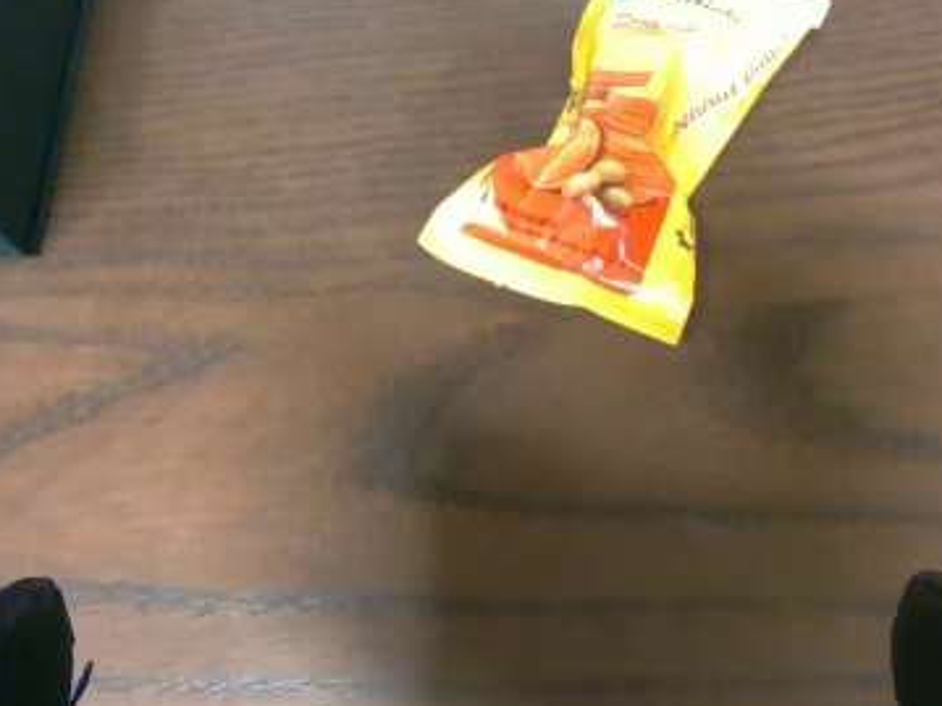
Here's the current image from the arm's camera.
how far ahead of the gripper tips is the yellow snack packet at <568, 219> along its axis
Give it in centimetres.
11.8

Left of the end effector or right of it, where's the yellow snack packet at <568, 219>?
right

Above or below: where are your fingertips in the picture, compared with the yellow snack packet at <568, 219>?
below

